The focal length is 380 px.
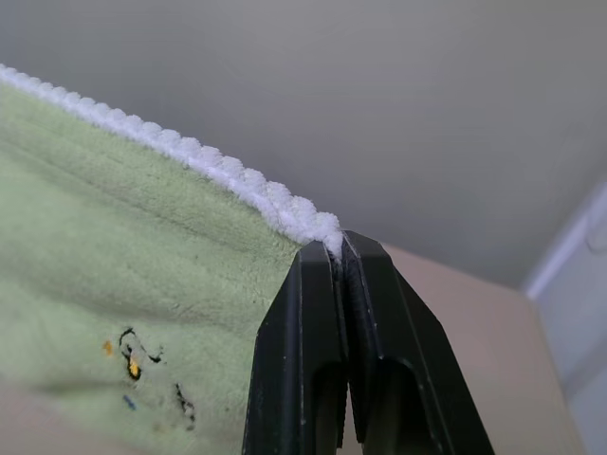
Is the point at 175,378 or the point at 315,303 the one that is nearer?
the point at 315,303

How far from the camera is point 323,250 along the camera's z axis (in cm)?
8.4

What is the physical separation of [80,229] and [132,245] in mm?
27

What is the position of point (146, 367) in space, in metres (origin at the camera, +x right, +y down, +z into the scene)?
(-0.056, 0.052, 0.138)

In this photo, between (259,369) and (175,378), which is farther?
(175,378)

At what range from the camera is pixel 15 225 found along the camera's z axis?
15.1 centimetres

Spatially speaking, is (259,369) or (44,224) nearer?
(259,369)

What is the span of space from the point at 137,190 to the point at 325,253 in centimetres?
7.5

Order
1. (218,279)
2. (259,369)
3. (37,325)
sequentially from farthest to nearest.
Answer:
(37,325)
(218,279)
(259,369)

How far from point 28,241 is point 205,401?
0.098 m

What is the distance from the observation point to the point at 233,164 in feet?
0.371

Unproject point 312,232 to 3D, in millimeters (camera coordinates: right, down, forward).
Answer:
(4, 1, 95)

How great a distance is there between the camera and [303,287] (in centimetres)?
7.1

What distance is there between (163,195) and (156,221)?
0.45 inches

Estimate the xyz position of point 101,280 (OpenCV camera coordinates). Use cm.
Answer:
(-7.2, 1.9, 13.7)

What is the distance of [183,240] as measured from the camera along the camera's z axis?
0.122 m

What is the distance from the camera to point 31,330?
17.3cm

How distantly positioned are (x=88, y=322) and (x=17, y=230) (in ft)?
0.155

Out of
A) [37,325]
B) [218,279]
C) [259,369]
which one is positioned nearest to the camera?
[259,369]

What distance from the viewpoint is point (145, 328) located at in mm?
137

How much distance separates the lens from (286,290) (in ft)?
0.243

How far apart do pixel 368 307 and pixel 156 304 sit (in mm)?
88

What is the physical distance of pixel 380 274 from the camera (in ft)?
0.244
